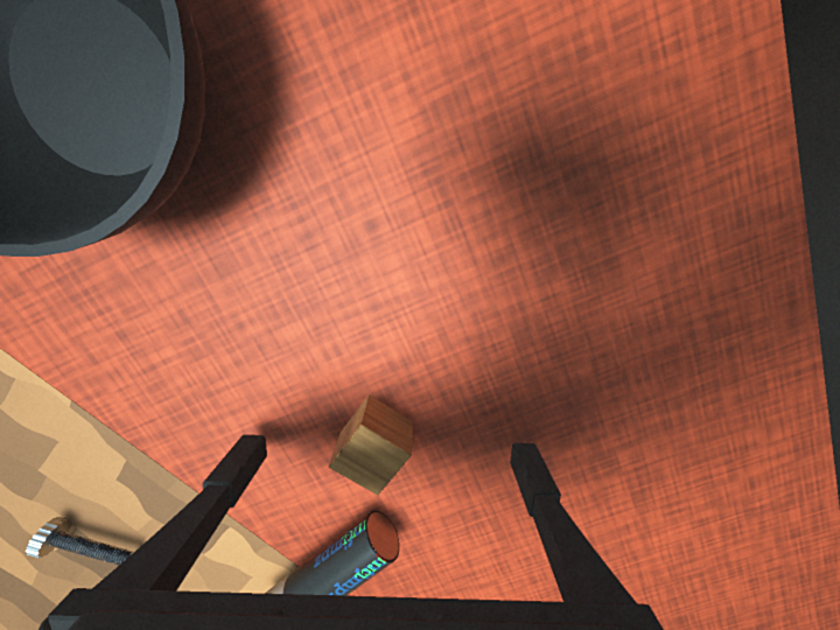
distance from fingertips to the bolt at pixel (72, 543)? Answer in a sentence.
The distance from the fingertips to the bolt at pixel (72, 543) is 14.6 centimeters.
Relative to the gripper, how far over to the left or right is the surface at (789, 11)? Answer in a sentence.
The left/right gap between the gripper fingers and the surface at (789, 11) measures 29.3 centimeters to the right.
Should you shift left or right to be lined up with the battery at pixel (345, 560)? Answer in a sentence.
Relative to my fingers, the battery at pixel (345, 560) is on my left.
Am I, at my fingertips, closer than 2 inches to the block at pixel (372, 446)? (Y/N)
Y
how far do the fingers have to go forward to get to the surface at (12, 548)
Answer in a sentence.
Along the tool axis, the surface at (12, 548) sits beyond the tool tip by 0.6 centimeters.
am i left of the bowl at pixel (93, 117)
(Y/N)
N
